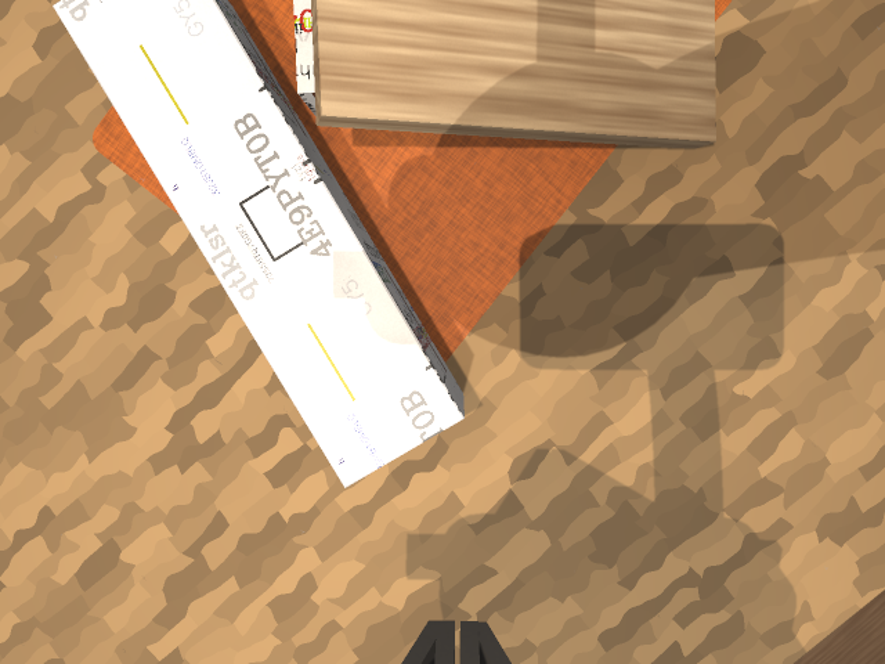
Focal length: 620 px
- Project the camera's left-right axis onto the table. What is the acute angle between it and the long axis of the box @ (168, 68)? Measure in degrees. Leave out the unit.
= 59
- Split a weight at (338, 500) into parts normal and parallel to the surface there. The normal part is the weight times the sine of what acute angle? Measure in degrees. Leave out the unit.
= 90
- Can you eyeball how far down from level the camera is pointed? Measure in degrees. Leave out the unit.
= 87
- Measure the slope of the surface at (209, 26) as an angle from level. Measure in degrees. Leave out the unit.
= 0
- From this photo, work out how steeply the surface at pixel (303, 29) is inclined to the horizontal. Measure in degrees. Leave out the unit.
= 0
